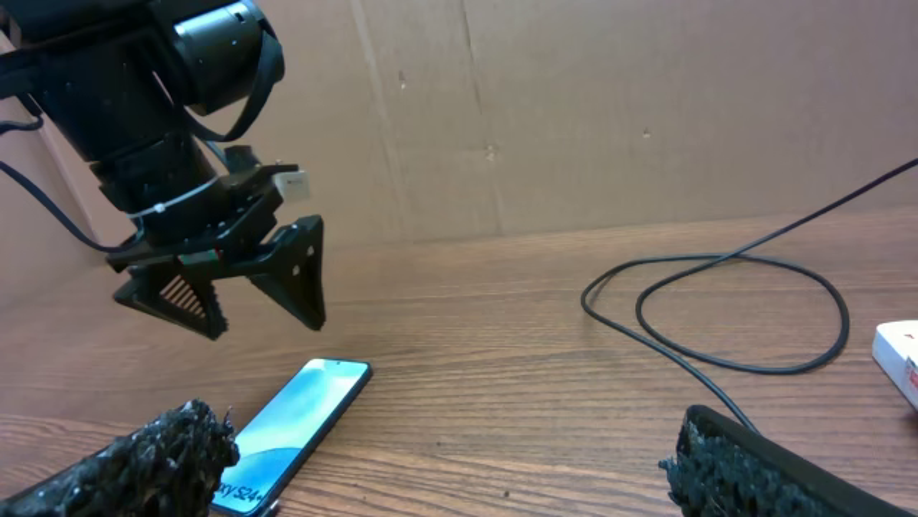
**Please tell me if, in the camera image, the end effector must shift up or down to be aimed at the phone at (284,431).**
Down.

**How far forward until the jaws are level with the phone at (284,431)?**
About 20.5 centimetres.

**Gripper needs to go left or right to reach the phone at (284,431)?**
Left.

